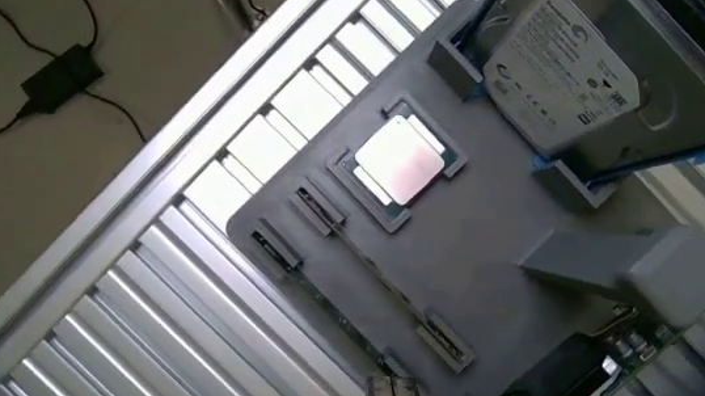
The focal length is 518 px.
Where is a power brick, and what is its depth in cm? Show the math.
Position in the image: (56, 75)
Endpoints: (28, 105), (92, 57)
Span in pixels = sqrt((92 - 28)^2 + (105 - 57)^2) = 80 px
Physical span: about 18.6 cm
Depth = focal length * physical span / span in pixels = 518 * 18.6 / 80 = 120.4 cm
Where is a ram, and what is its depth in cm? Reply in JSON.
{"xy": [381, 277], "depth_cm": 31.4}
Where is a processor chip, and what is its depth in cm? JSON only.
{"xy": [397, 163], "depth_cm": 30.1}
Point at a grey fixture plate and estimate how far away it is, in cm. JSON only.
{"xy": [496, 241], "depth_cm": 31.6}
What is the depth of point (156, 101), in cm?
115.8
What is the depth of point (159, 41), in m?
1.157
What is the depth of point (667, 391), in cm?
32.7
